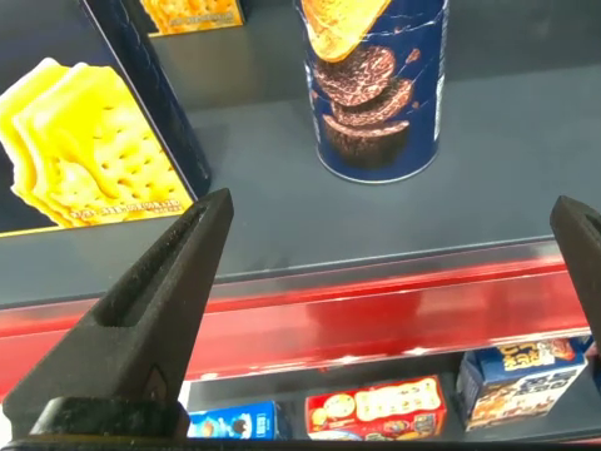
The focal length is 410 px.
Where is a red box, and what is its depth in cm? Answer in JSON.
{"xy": [393, 411], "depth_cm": 44.1}
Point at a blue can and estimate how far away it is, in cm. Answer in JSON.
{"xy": [374, 38], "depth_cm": 15.3}
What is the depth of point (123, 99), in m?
0.157
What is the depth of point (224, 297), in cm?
17.9
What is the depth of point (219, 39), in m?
0.324
